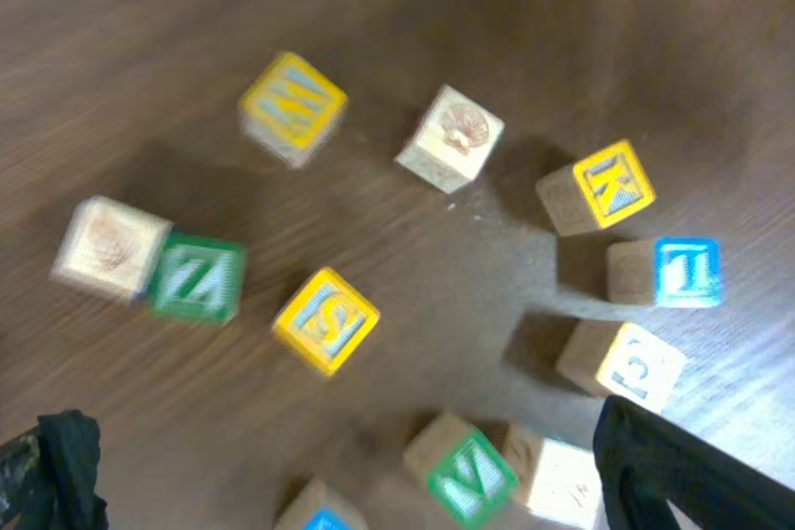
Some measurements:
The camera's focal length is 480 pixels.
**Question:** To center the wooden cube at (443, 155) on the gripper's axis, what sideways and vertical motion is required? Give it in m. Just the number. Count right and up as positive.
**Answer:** (+0.049, +0.024)

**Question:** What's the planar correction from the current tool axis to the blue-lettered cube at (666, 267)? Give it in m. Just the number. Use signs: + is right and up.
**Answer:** (+0.153, -0.023)

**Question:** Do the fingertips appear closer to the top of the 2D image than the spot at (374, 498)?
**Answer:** yes

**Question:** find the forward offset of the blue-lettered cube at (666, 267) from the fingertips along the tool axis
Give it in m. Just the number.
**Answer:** 0.123

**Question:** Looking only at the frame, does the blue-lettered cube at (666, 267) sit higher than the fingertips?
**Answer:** yes

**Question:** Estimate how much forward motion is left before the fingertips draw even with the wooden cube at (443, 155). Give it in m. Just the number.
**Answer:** 0.136

